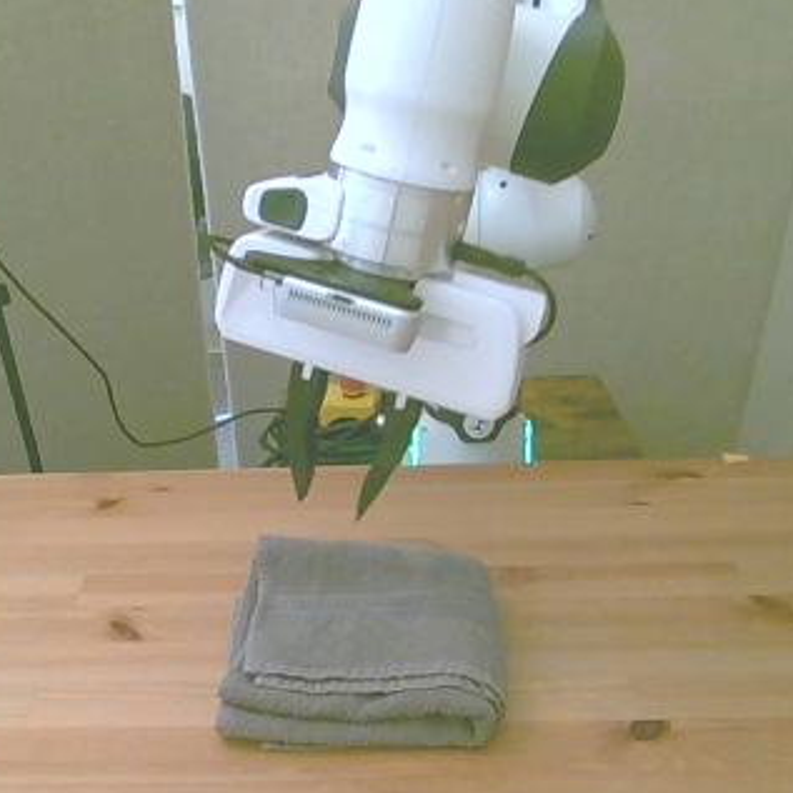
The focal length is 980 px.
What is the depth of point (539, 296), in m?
0.57
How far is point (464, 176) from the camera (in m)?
0.55
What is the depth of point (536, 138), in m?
0.60
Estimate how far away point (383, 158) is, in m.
0.54
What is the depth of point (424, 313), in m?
0.59
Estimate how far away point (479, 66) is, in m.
0.52
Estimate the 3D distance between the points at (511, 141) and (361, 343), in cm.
15.7
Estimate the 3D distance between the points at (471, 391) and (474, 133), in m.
0.14
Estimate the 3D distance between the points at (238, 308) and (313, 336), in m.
0.05
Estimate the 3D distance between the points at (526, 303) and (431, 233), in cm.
7.1
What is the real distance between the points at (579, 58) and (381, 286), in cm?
18.2
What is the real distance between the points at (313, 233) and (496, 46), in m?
0.14
